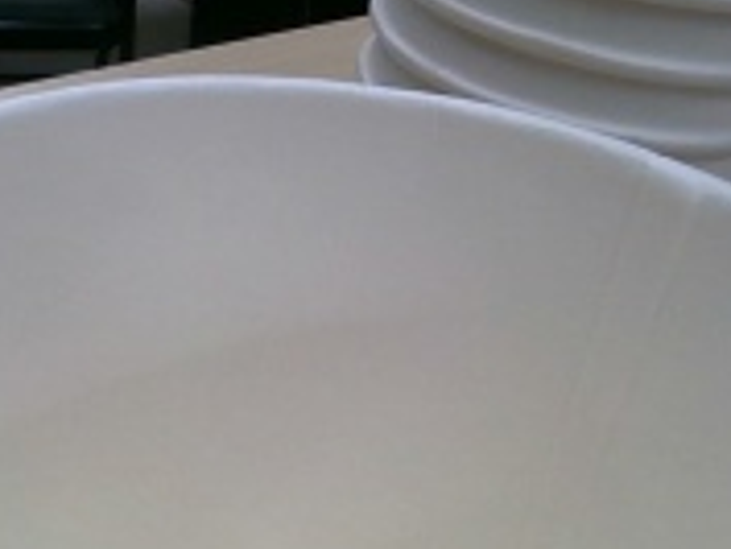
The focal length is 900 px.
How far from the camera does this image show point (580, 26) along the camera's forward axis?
0.163m

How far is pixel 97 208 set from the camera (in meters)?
0.088

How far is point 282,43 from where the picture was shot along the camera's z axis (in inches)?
23.31

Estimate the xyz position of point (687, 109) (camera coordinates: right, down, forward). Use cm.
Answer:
(5.5, -3.0, 17.1)

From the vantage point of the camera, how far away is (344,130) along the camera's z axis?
98mm

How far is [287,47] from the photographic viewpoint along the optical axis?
584 millimetres

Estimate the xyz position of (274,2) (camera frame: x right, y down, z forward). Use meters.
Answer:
(-0.160, -0.480, 1.553)

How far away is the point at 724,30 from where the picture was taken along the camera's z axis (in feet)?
0.537

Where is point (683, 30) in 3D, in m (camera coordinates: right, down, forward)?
(0.052, -0.042, 0.162)

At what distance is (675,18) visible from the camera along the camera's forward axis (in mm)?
161

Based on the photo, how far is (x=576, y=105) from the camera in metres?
0.170

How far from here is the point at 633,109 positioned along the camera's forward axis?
169 mm
